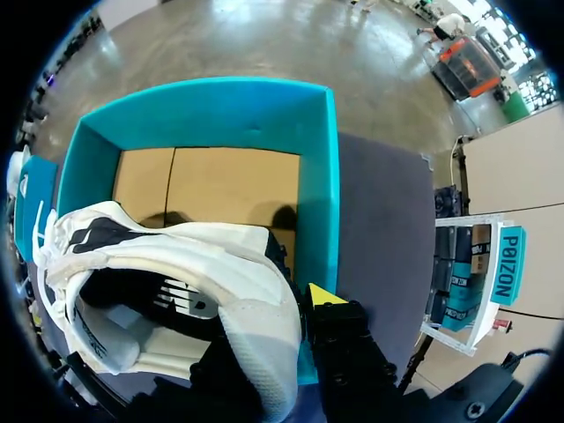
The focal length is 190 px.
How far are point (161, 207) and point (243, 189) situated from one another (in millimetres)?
141

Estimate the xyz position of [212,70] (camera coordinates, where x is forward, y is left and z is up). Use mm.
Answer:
(1078, 682, 1217)

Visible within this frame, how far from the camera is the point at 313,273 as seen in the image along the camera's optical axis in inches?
6.92

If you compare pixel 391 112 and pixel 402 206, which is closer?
pixel 402 206

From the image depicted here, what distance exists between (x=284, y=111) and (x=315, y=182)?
0.297 feet

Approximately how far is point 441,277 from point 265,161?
131.2 centimetres

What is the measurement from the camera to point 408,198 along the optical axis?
322 mm

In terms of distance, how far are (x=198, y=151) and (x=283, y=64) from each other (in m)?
1.499

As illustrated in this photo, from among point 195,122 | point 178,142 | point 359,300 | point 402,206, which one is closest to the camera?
point 195,122

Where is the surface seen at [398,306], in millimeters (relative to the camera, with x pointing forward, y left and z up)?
(302, -212, -182)

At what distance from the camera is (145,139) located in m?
0.209

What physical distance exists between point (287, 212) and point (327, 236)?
137 mm

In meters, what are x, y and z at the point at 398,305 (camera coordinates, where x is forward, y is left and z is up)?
(0.303, -0.211, -0.180)

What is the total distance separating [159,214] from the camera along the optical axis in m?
0.241

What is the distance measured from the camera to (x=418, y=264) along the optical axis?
0.316 metres

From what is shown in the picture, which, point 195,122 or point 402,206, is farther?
point 402,206

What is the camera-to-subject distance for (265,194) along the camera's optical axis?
272mm

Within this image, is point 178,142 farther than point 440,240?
No

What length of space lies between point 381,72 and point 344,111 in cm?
91.4

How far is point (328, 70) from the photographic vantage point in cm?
124.3

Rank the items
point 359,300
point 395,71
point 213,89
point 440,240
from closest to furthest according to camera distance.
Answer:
point 213,89 → point 359,300 → point 440,240 → point 395,71

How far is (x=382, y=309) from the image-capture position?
0.295 metres

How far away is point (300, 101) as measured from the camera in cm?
16.8
